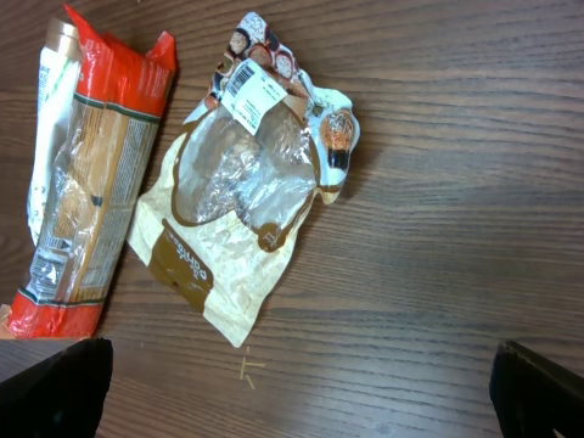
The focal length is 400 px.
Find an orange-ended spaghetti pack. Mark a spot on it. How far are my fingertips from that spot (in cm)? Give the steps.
Where the fingertips would meet: at (297, 362), depth ≈ 9.5 cm
Orange-ended spaghetti pack: at (119, 102), depth ≈ 30.4 cm
Forward = object depth − fingertip depth = 30.4 − 9.5 = 20.9 cm
Right of the fingertips ≈ -13.8 cm
Down from the fingertips ≈ -12.3 cm
Total distance = √(forward² + right² + down²) = √(20.9² + (-13.8)² + (-12.3)²) = 27.9 cm
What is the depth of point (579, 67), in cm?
23.0
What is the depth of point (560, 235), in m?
0.24
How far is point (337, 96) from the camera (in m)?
0.26
